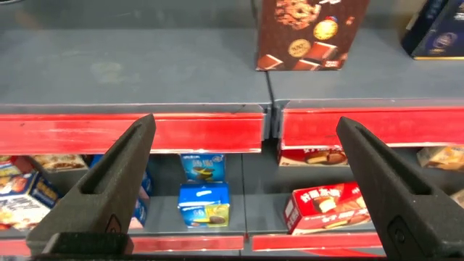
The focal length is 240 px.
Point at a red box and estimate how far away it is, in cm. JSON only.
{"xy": [324, 207], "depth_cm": 47.9}
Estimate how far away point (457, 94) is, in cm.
22.6
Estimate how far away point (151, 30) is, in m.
0.299
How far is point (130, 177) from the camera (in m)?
0.091
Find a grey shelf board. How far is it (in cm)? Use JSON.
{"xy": [100, 55], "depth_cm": 26.8}
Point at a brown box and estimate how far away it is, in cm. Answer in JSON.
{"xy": [308, 29], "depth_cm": 21.3}
